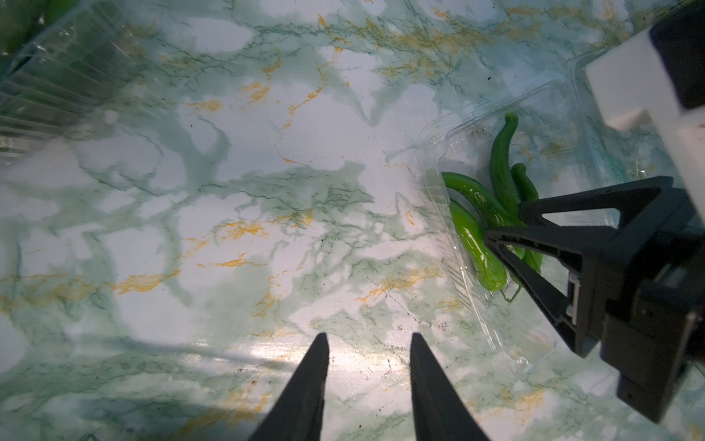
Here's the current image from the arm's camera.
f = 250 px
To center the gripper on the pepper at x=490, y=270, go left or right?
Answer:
From what I can see, right.
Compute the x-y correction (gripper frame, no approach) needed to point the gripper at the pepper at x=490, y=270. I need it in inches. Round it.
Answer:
It's 4 inches right and 2 inches down.
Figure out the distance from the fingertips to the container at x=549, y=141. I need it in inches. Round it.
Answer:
About 10 inches from the container at x=549, y=141.
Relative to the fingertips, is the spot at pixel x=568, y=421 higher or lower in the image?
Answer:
The spot at pixel x=568, y=421 is lower in the image.
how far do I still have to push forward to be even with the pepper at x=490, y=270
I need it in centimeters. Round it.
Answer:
The pepper at x=490, y=270: 10 centimeters.
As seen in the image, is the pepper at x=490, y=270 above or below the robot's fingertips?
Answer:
In the image, the pepper at x=490, y=270 is above the robot's fingertips.
